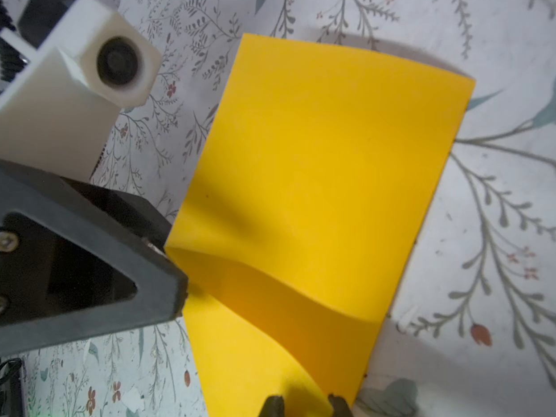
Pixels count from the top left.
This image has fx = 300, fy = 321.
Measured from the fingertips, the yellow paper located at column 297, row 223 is 0.063 m away.
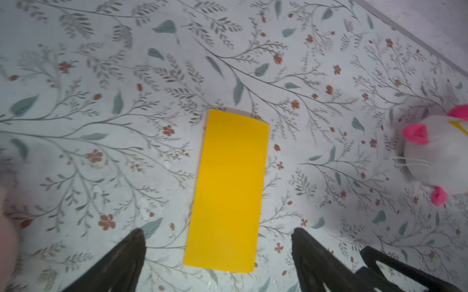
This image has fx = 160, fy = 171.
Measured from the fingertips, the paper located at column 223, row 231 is 0.147 m away.
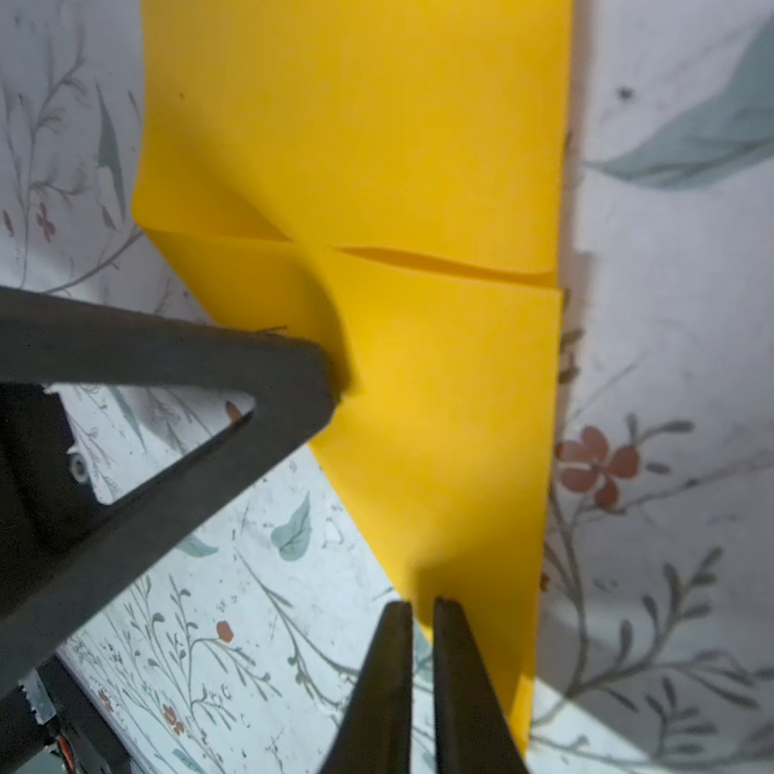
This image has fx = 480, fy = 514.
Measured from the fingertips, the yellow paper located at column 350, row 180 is 0.082 m away.
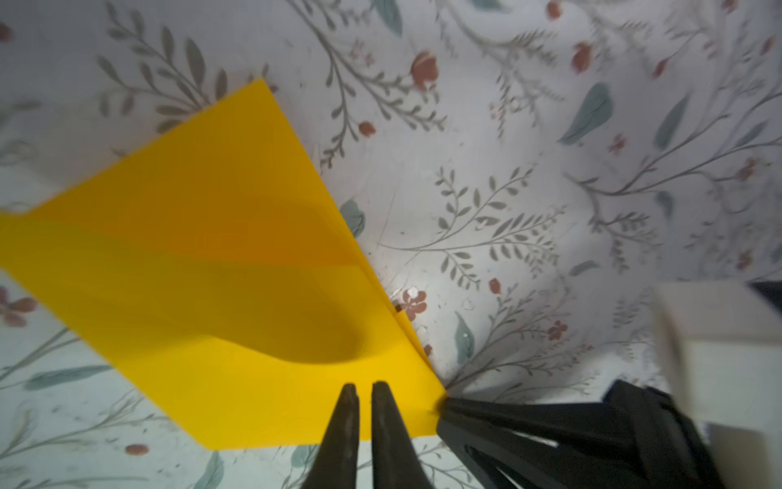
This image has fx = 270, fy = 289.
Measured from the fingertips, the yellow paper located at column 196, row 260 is 0.076 m away.
